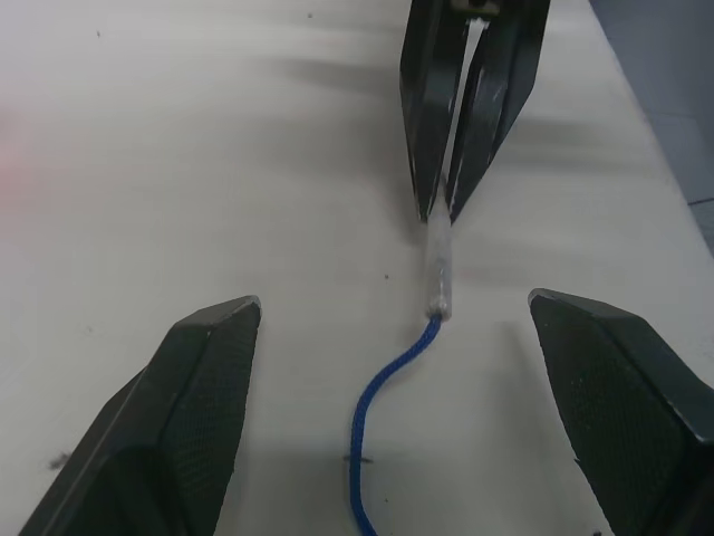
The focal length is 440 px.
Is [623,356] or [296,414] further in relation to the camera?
[296,414]

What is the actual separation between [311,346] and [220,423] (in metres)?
0.034

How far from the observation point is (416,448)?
0.093 metres

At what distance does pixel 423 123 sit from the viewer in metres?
0.114

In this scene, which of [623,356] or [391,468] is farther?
[391,468]

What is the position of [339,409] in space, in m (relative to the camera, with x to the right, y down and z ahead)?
(-0.004, 0.031, 0.097)

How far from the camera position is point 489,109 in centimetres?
11.7

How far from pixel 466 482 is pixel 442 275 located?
0.045 meters

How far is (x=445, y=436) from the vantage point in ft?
0.310

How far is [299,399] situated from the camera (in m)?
0.098

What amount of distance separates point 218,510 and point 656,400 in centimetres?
7.0

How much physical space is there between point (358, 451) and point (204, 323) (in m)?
0.043

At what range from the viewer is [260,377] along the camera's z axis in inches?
3.92

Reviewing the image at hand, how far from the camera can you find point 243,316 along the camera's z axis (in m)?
0.087

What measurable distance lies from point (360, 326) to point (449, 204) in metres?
0.041

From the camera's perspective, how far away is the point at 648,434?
6.2cm

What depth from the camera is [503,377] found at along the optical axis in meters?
0.100

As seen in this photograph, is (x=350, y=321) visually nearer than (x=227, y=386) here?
No

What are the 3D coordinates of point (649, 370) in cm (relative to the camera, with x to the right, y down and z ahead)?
(4.3, 1.5, 6.3)

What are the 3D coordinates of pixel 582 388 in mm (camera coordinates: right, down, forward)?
(41, 22, 79)
